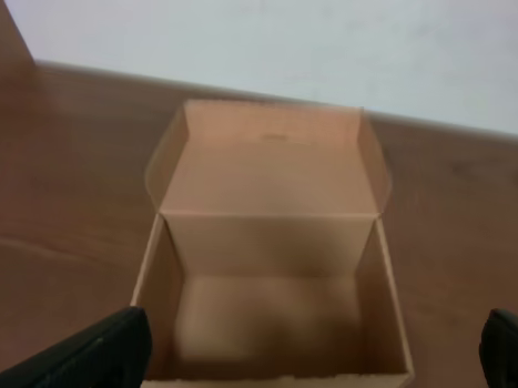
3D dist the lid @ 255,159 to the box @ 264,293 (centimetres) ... 14.0
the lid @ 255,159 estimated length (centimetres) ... 20.8
